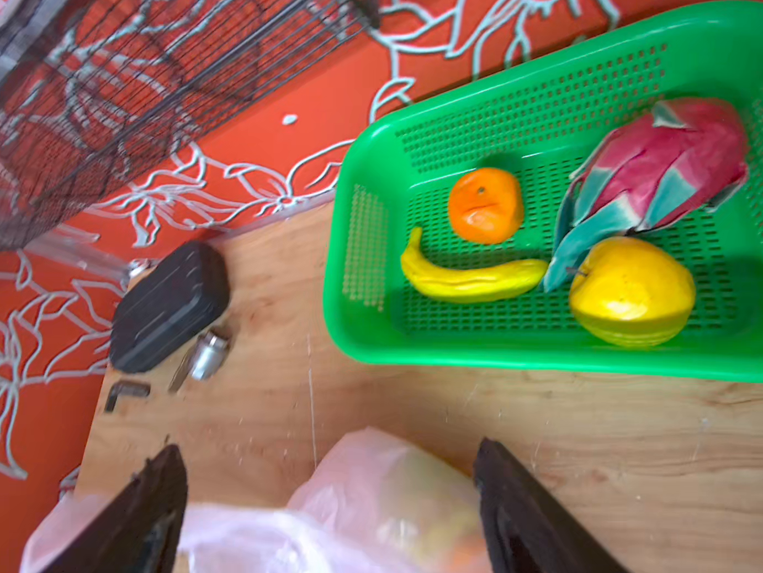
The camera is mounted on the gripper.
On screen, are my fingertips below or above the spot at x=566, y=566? above
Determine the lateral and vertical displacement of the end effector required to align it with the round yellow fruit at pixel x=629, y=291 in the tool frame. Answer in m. 0.210 to the right and 0.053 down
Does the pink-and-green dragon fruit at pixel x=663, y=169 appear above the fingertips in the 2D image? yes
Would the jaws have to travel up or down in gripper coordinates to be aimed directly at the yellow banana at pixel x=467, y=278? down
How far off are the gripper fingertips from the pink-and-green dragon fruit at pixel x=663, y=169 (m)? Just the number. 0.320
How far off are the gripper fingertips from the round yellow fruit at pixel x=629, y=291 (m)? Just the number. 0.273
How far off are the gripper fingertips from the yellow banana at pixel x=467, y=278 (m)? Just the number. 0.314
